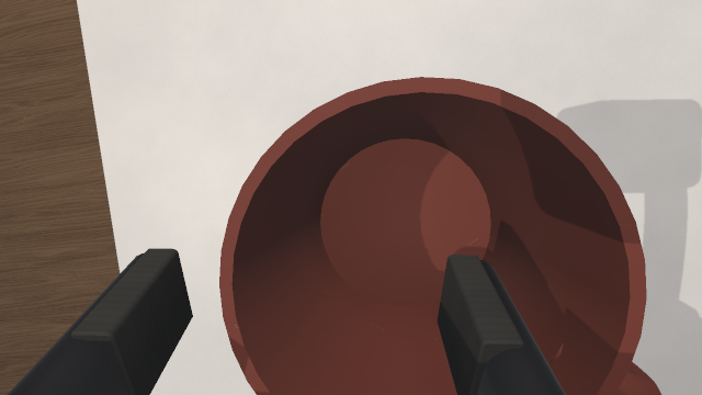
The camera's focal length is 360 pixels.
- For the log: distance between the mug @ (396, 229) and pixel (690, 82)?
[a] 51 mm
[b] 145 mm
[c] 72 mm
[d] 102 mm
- [b]
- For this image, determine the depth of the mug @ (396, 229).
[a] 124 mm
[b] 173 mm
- [b]
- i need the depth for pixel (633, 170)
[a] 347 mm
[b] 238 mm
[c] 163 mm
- [c]
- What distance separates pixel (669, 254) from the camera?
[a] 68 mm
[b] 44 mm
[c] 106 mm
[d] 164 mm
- [d]
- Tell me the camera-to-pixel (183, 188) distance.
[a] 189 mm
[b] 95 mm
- [a]
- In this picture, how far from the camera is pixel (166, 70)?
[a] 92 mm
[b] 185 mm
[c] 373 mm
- [b]
